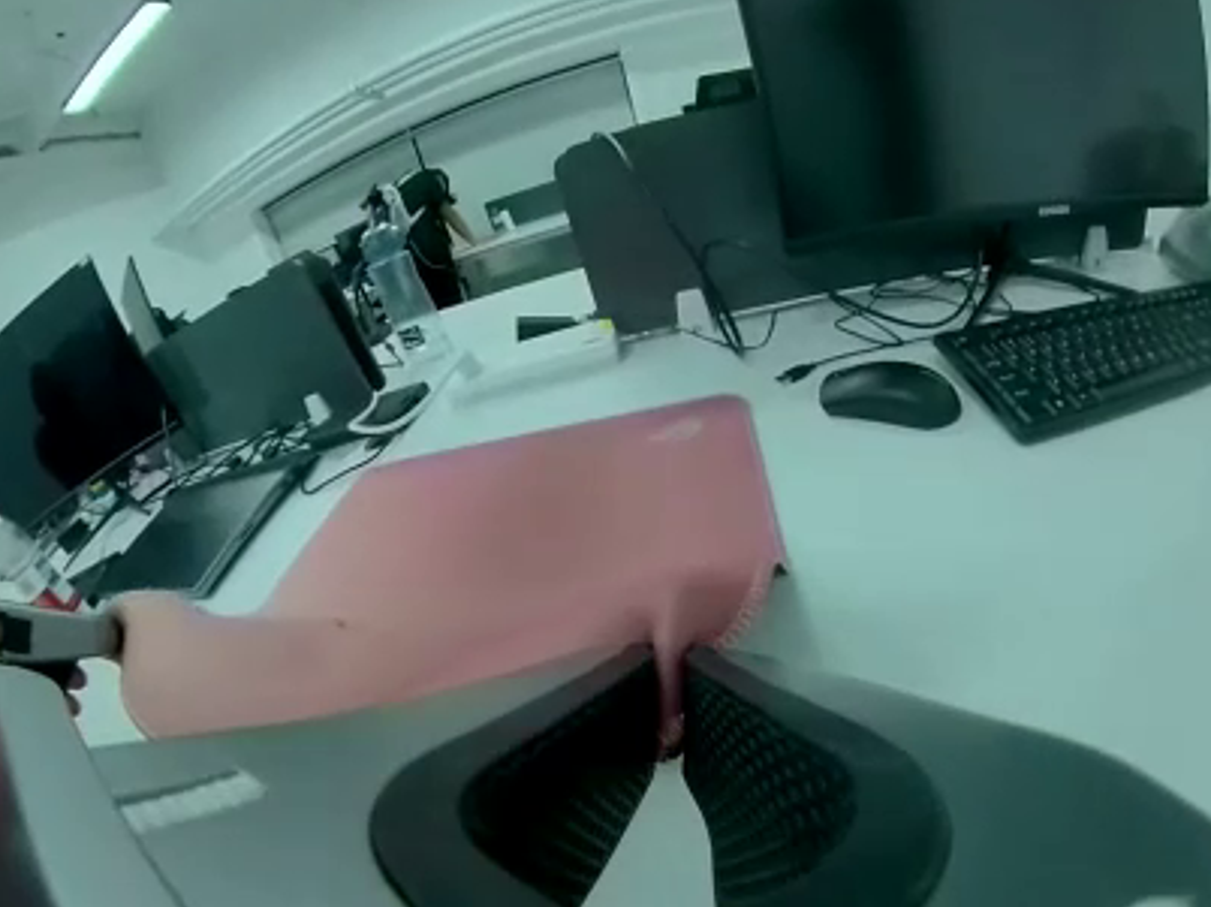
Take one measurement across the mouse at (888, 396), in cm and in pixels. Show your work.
Real size ≈ 10.7 cm
Endpoints: (820, 396), (959, 396)
Apparent size = 959 − 820 = 139 px
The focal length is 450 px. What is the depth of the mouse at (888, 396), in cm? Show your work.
Depth = focal length × real size / apparent size = 450 × 10.7 / 139 = 34.6 cm
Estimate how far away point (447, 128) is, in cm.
307.5
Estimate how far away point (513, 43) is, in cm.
245.4
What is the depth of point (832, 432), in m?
0.337
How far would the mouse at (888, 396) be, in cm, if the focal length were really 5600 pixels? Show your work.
Depth = focal length × real size / apparent size = 5600 × 10.7 / 139 = 431.1 cm
